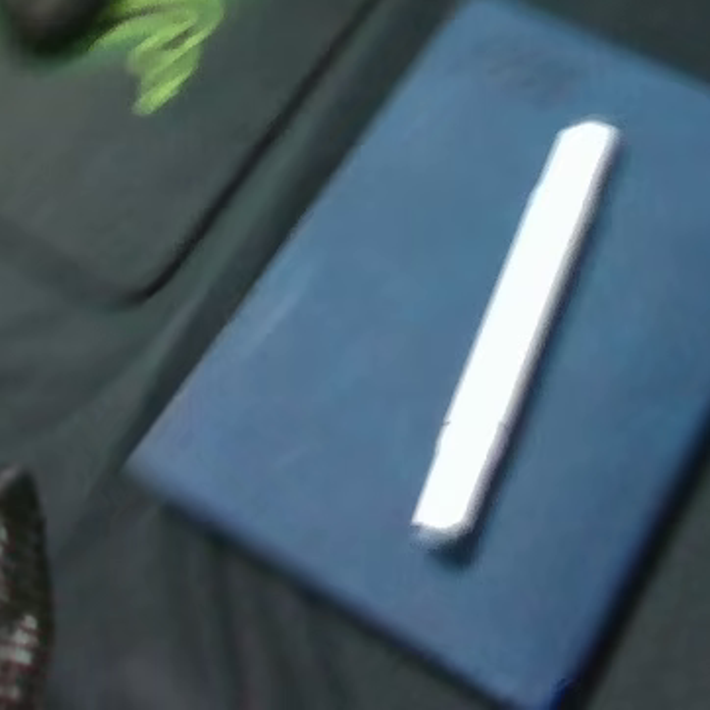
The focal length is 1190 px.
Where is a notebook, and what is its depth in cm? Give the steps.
Location: (291, 444)
Edge pixels: (336, 598), (652, 62)
Apparent size = sqrt((652 - 336)^2 + (598 - 62)^2) = 622 px
Real size ≈ 21.3 cm
Depth = focal length * real size / apparent size = 1190 * 21.3 / 622 = 40.8 cm
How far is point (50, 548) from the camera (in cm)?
39.4
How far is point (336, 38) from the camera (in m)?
0.466
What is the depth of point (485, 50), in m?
0.437
